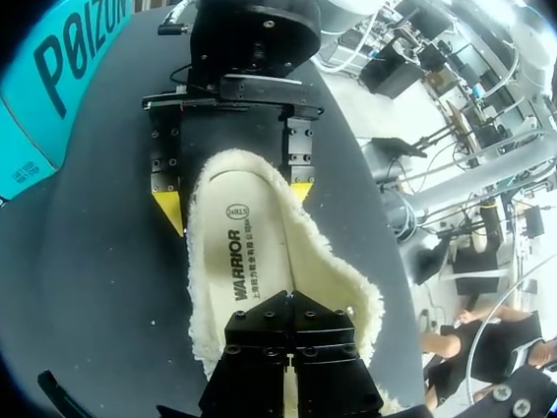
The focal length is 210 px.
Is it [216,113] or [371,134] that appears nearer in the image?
[216,113]

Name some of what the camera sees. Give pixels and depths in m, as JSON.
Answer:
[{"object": "shoe", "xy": [335, 270], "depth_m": 0.099}]

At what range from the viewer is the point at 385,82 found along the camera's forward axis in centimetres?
150.2

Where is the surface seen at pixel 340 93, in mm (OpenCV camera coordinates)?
(493, -954, 1470)

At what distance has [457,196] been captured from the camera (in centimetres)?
63.4

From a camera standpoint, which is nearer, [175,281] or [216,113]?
[175,281]

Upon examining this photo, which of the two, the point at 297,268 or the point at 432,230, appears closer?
the point at 297,268

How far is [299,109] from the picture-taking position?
144mm

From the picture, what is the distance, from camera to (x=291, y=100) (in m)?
0.138

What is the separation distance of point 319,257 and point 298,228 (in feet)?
0.085

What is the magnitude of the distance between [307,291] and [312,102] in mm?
138

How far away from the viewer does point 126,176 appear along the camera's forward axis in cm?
15.4

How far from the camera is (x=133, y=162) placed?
15.9cm

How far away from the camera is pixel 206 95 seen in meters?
0.123

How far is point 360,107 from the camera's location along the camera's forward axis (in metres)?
1.513

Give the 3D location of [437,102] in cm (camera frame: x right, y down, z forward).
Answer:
(285.5, -199.7, 258.5)

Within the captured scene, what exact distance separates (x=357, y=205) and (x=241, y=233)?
148mm

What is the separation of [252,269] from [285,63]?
14.7cm
